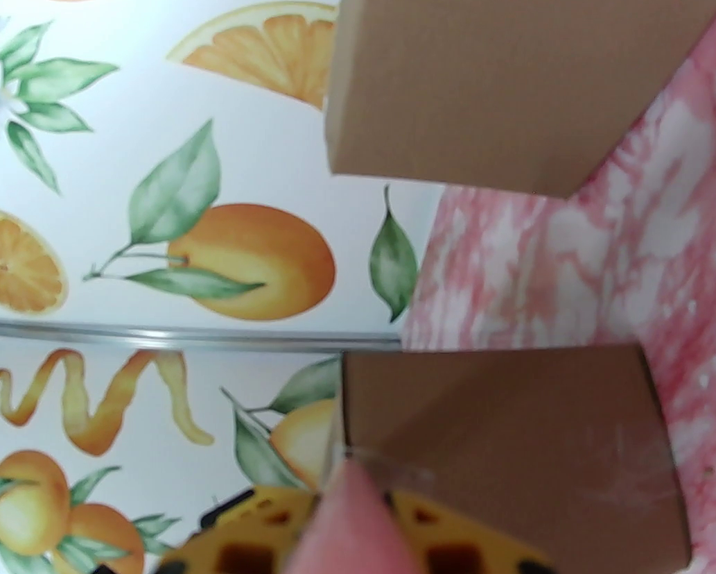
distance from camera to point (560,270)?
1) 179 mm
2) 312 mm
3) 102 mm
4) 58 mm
2)

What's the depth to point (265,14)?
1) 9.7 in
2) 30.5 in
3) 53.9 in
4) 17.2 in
4)

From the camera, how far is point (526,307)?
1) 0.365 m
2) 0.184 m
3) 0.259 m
1)

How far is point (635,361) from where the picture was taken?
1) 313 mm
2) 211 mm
2)

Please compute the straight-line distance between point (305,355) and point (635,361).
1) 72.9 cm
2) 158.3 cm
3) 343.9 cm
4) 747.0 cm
1)

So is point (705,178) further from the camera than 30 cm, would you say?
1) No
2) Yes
1)

